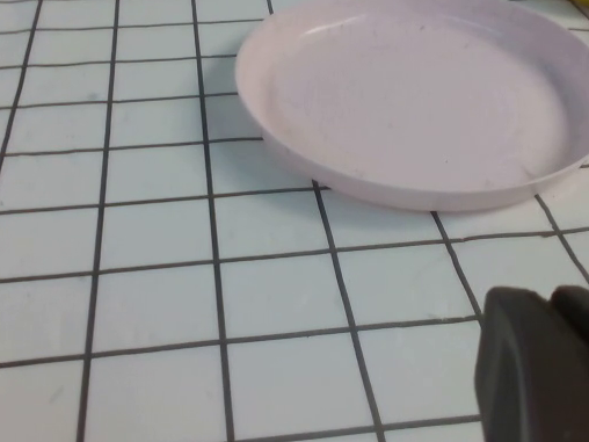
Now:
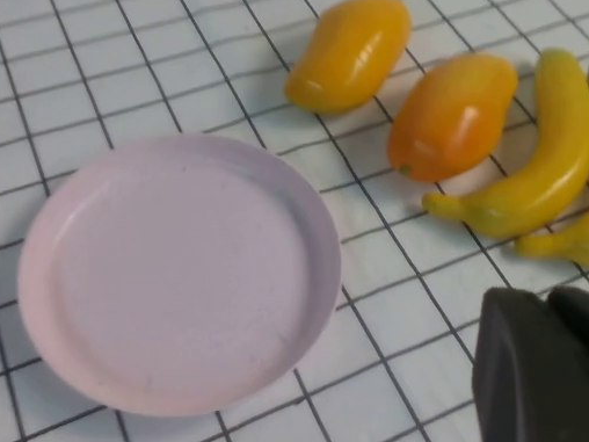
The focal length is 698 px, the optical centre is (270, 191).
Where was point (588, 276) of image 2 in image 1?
out of view
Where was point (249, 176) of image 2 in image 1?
[498, 40]
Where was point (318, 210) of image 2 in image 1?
[583, 68]
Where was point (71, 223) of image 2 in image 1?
[298, 39]
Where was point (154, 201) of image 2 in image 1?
[387, 44]
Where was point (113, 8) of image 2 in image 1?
out of view
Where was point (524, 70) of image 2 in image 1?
out of view
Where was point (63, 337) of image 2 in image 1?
[273, 117]
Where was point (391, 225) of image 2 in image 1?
out of view
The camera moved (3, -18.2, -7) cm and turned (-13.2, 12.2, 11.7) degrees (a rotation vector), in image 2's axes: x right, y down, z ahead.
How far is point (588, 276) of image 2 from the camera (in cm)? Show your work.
In image 1: out of view, so can't triangulate
Depth by eye ≈ 41.7 cm
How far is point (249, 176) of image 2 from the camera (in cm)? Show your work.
In image 1: (498, 40)
Lens distortion: small
With the camera's turn undone = (498, 40) rotated by (13.2, -12.2, -11.7) degrees = (302, -161)
Shift in y = -161 - 176 = -337 px
Pixels from centre = -161 - 191 = -352 px
Depth = (focal length · move down - pixels from centre · move ahead) / shift = (698 · (-18.2) - (-352) · (-7)) / (-337) = (-12703.6 - 2464) / (-337) = -15167.6 / (-337) = 45.0 cm
